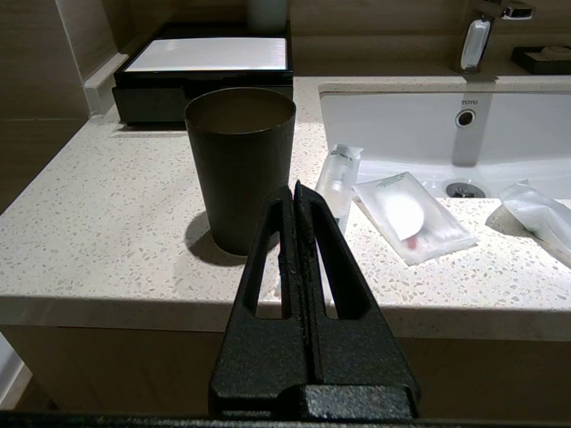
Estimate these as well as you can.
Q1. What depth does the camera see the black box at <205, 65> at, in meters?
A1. Close to 0.493 m.

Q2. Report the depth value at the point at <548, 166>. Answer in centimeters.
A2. About 67.6 cm.

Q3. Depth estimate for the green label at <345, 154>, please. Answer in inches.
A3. The depth is 17.2 in.

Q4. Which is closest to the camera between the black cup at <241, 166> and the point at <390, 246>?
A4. The black cup at <241, 166> is closer to the camera.

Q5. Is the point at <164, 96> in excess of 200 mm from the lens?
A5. yes

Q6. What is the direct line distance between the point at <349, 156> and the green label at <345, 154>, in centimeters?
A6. It's about 0.7 cm.

